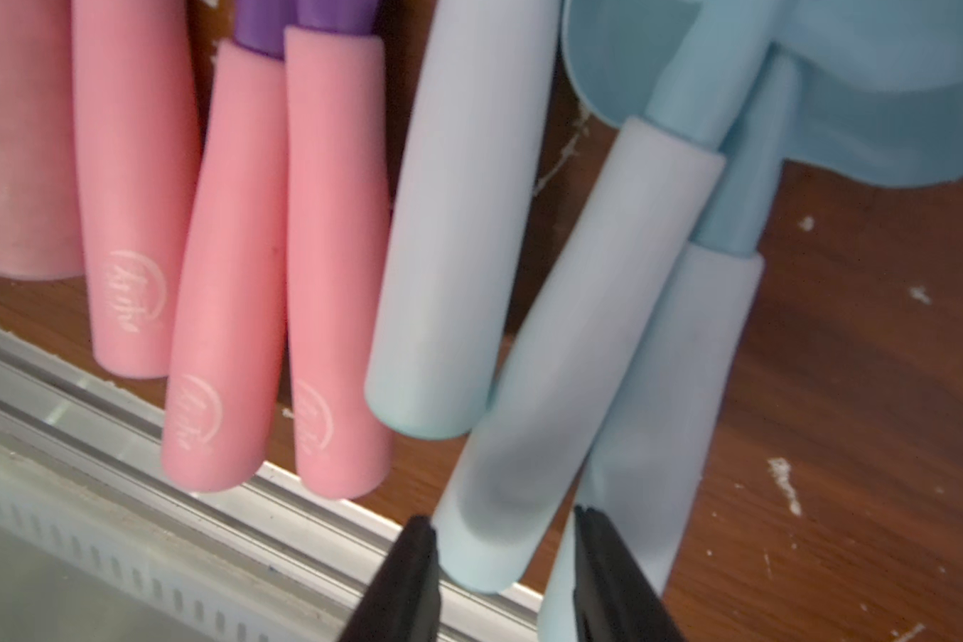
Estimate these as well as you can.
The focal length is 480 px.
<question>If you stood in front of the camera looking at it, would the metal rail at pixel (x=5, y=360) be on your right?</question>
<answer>yes</answer>
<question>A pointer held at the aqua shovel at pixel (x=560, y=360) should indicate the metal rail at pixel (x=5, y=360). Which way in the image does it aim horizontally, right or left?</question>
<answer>left</answer>
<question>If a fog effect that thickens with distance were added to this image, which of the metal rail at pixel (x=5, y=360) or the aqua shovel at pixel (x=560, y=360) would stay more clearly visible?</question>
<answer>the aqua shovel</answer>
